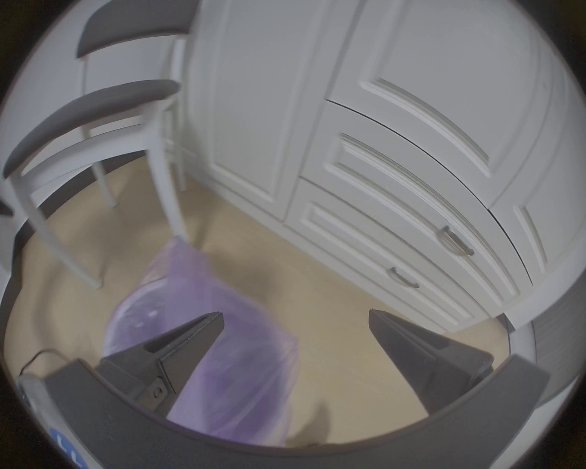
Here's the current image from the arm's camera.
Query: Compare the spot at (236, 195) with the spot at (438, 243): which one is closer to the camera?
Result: the spot at (438, 243)
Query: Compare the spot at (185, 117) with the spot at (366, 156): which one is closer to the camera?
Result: the spot at (366, 156)
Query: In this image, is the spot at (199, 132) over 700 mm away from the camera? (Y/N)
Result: N
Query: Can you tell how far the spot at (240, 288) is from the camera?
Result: 428 mm
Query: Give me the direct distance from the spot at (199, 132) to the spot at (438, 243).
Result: 791 mm
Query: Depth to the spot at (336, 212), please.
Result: 397 mm
